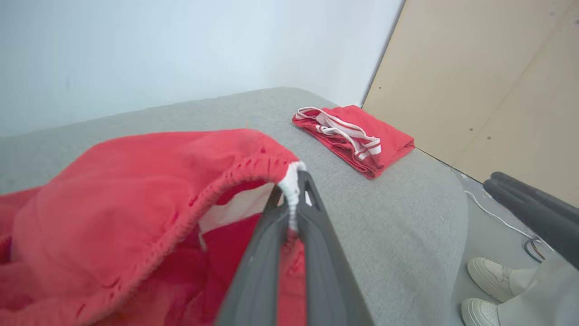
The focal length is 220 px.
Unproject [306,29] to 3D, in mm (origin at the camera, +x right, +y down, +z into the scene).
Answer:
(49, -474, 710)

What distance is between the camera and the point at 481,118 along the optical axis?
3.076 feet

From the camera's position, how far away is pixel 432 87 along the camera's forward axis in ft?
3.331

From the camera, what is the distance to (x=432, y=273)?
0.246 meters

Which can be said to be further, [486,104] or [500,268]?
[486,104]

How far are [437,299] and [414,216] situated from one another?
109 millimetres

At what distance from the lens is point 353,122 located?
394 mm

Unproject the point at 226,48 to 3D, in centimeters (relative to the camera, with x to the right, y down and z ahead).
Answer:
(-16.7, -32.3, 55.6)

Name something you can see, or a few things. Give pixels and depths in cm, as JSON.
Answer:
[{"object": "panel", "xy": [488, 68], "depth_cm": 85.9}]

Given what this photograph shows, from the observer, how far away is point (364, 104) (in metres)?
1.254

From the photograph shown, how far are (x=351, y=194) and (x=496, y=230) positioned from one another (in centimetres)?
84.1

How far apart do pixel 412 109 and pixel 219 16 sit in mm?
996

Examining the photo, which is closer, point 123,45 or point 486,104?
point 123,45

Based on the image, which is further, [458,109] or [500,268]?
[458,109]

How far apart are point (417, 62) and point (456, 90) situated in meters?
0.217

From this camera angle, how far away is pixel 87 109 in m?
0.416

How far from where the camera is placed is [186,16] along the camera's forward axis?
1.488 feet

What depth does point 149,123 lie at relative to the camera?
301 mm
